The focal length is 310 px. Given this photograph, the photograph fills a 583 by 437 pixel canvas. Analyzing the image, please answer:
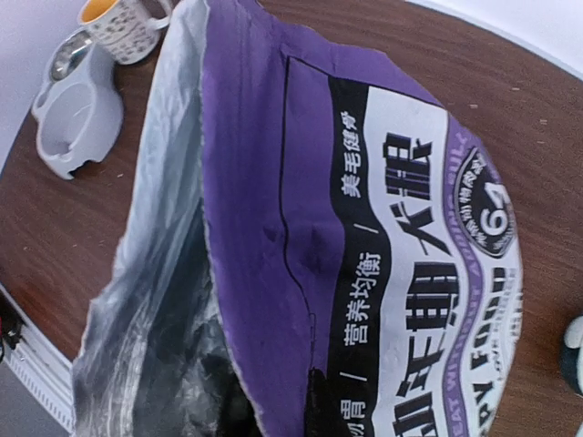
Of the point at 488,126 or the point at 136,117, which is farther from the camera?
the point at 136,117

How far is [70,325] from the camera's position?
34.7 cm

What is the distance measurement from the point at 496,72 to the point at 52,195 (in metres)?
0.70

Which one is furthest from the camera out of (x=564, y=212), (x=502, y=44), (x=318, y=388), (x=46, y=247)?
(x=46, y=247)

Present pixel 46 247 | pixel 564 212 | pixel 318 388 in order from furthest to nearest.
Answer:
pixel 46 247 → pixel 564 212 → pixel 318 388

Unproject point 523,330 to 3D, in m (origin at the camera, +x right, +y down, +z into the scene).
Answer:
(0.262, 0.132, 0.272)

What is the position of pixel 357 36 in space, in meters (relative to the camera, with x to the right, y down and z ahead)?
(0.084, -0.246, 0.369)

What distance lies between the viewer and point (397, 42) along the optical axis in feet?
1.19

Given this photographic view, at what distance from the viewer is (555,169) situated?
29.9 cm

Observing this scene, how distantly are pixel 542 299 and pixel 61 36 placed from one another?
0.99 meters

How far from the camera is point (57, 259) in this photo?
370 millimetres

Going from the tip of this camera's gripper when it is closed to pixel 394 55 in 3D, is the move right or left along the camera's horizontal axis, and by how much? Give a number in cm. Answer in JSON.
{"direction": "right", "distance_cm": 12.9}

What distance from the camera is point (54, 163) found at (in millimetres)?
354

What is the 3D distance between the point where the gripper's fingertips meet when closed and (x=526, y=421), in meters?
0.38

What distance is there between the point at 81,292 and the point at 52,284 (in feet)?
0.24

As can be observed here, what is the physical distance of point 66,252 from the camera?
1.211 ft

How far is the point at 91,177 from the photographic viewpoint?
1.267ft

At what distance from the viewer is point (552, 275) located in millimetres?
277

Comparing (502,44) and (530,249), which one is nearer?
(530,249)

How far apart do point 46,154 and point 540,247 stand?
2.235 feet

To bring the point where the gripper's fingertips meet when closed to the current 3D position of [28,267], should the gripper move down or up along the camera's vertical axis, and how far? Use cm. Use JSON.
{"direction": "down", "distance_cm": 3.1}

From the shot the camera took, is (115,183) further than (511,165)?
Yes

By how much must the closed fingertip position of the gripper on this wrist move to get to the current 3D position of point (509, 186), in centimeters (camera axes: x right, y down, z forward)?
(25.2, -9.0, 21.4)

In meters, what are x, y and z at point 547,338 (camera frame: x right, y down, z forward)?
(0.301, 0.146, 0.264)

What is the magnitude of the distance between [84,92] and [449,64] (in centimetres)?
53.8

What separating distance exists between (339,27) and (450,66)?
162mm

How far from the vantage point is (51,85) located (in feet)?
1.28
